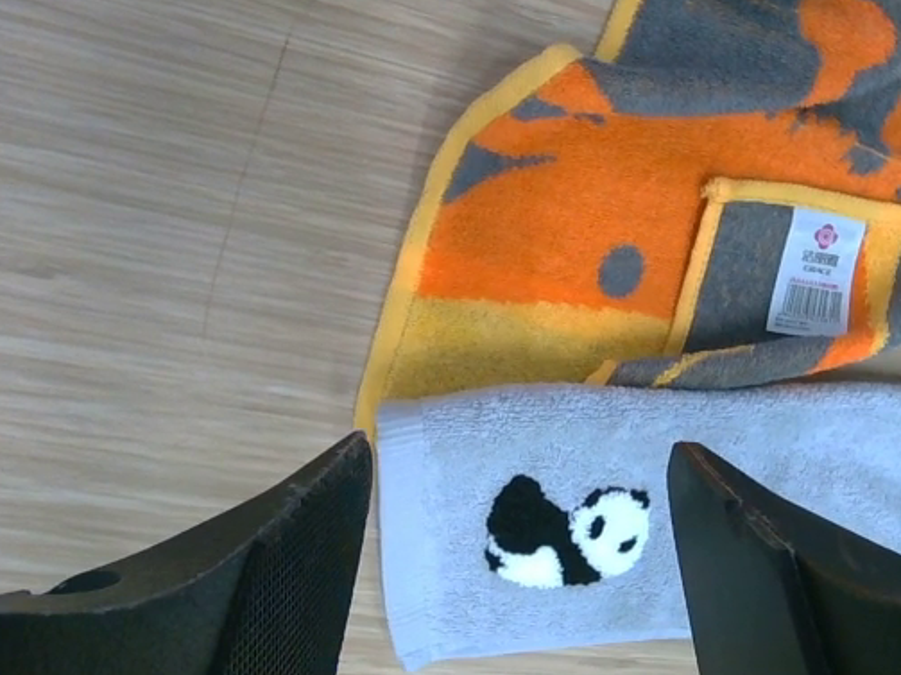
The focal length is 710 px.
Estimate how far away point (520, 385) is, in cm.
24.8
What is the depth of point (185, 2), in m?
0.21
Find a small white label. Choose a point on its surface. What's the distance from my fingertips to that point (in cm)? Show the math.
Where the fingertips would meet: at (524, 446), depth ≈ 14.9 cm
Small white label: at (823, 240), depth ≈ 27.1 cm
Forward = object depth - fingertip depth = 27.1 - 14.9 = 12.2 cm
Right of the fingertips ≈ 11.3 cm
Down from the fingertips ≈ -6.4 cm
Straight-line distance = √(forward² + right² + down²) = √(12.2² + 11.3² + (-6.4)²) = 17.8 cm
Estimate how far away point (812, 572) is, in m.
0.07
